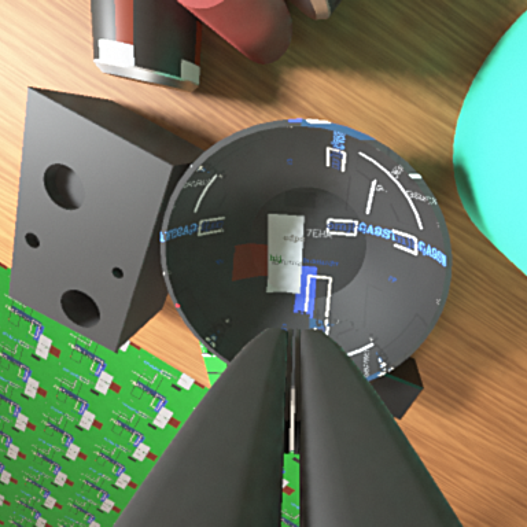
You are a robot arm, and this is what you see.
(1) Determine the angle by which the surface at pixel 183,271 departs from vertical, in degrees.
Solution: 19 degrees
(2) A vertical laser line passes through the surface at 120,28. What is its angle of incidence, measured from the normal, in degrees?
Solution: 4 degrees
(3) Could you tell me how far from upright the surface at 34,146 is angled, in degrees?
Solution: 90 degrees
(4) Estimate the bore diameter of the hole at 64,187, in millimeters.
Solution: 26 mm
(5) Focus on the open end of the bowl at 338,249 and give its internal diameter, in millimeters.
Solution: 152 mm
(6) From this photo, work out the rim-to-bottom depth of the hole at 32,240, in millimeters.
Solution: 6 mm
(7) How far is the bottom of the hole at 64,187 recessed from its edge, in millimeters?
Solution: 8 mm
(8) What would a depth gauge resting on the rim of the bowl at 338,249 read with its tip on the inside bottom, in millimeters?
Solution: 53 mm
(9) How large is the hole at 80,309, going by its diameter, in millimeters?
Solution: 29 mm
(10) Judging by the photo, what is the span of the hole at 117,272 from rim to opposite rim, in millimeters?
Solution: 8 mm
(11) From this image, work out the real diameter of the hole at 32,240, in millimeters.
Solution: 10 mm
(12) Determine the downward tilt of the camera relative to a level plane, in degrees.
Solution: 64 degrees
